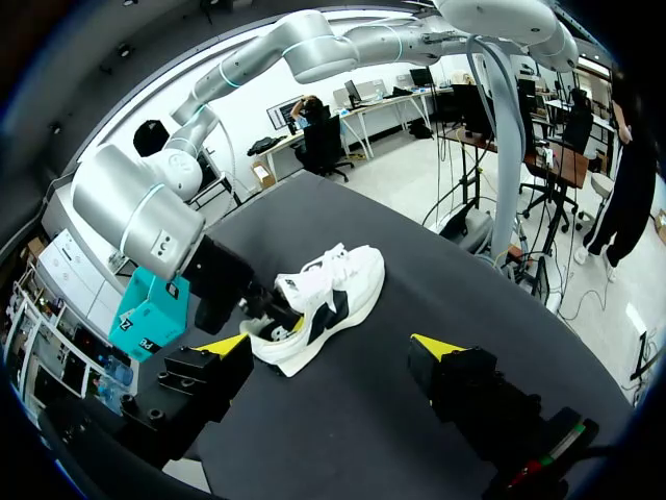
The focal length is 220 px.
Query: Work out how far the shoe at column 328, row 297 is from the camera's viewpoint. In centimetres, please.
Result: ~34.1 centimetres
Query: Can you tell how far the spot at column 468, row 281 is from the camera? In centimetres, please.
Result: ~33.9 centimetres
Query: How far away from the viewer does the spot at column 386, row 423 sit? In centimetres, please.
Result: ~23.0 centimetres
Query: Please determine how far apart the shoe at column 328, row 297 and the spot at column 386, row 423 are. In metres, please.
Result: ~0.214 metres
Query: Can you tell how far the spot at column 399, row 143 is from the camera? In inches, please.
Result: ~123.3 inches
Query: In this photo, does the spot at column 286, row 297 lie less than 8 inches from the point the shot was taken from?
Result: No
